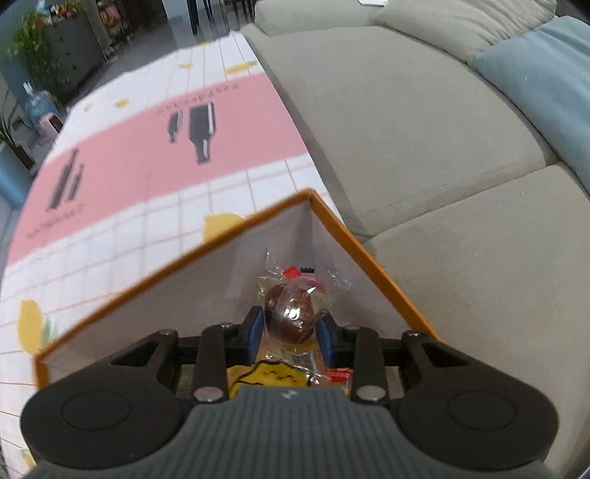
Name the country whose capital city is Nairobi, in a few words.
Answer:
Kenya, in East Africa
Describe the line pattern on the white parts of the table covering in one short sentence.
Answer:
The white parts have a grid of thin lines forming squares.
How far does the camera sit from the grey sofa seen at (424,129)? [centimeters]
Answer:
Approx. 32.2 cm
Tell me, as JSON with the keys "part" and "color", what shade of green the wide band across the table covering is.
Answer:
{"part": "wide band across the table covering", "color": "pink, not green"}
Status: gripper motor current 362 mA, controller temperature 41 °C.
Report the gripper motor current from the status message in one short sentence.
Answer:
The gripper motor current is 362 mA.
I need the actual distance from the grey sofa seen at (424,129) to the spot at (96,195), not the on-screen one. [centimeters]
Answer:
Approx. 48.3 cm
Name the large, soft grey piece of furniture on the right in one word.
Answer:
Sofa
